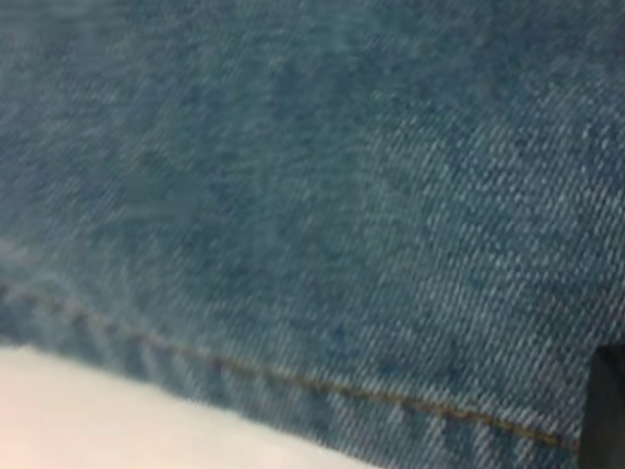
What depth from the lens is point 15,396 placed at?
23.0cm

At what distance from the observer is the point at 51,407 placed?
0.230 m

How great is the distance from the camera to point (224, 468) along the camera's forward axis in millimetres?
230

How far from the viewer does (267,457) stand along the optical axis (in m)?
0.227

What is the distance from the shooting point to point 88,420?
0.230 m

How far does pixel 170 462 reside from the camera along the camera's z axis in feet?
0.759

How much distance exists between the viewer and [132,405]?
0.227 meters
